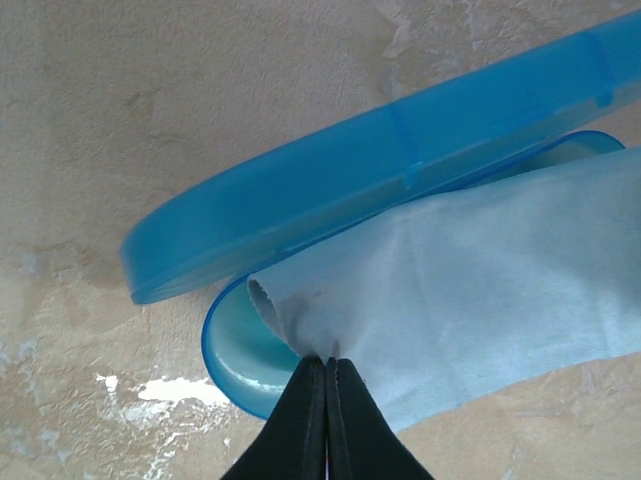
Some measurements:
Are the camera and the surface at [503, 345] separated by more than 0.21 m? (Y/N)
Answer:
N
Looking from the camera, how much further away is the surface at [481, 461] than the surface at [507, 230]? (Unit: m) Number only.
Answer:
0.067
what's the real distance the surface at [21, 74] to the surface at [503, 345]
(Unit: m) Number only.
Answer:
0.163
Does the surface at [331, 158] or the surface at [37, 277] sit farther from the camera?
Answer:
surface at [37, 277]
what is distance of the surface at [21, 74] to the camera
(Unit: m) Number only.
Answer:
0.116
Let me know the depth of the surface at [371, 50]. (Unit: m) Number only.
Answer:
0.136
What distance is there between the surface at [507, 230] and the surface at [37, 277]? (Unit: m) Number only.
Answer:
0.144
